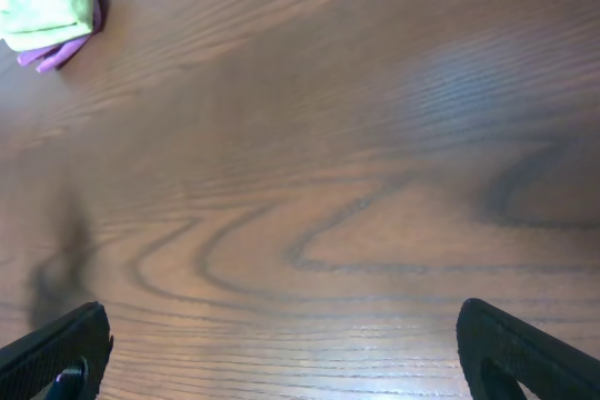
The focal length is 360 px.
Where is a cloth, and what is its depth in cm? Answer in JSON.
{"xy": [39, 22], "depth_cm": 51.8}
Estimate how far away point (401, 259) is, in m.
0.23
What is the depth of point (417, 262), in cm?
22.9
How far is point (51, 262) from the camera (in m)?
0.47
